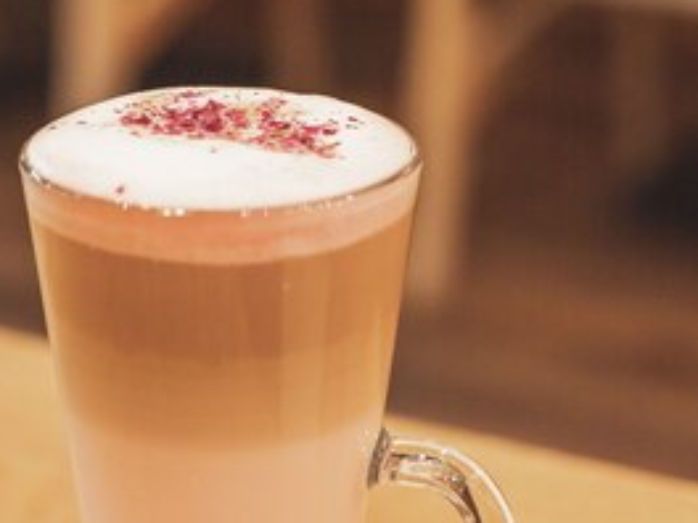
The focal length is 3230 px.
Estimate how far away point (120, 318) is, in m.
0.674
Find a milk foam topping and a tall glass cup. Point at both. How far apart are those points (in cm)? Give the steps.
Milk foam topping: pixel (218, 149), depth ~ 67.2 cm
Tall glass cup: pixel (239, 450), depth ~ 68.5 cm
Difference in the image plane ~ 6.3 cm
Depth difference = 68.5 - 67.2 = 1.3 cm
Straight-line distance = sqrt(difference in the image plane**2 + depth difference**2) = sqrt(6.3**2 + 1.3**2) = 6.4 cm
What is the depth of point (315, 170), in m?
0.665
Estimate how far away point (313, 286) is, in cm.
66.7
